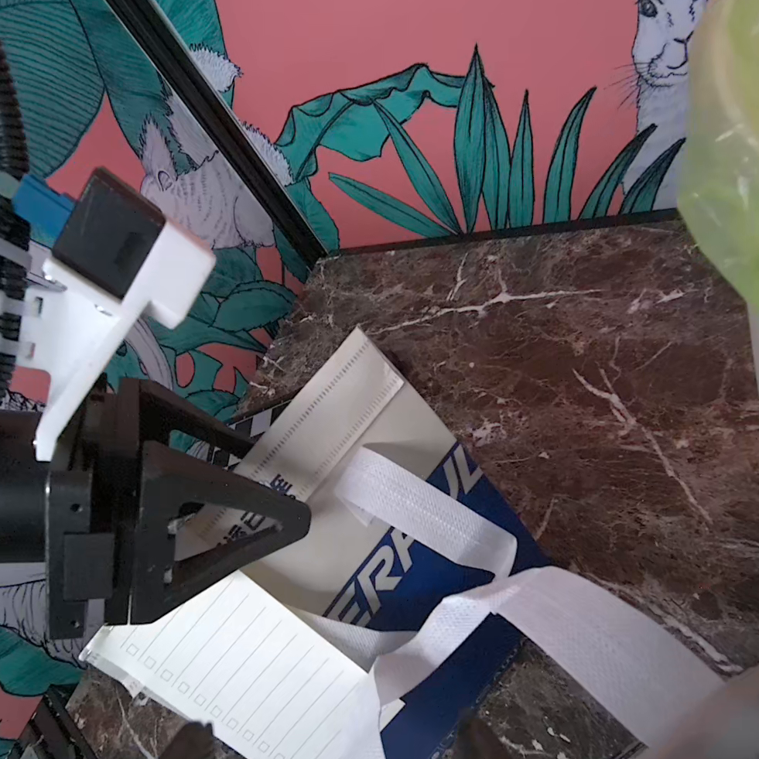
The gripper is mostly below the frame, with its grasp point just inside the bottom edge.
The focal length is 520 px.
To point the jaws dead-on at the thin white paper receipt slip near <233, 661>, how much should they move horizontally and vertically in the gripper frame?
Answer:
left: 4.7 cm, then down: 11.6 cm
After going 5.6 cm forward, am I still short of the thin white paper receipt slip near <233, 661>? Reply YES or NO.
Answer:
YES
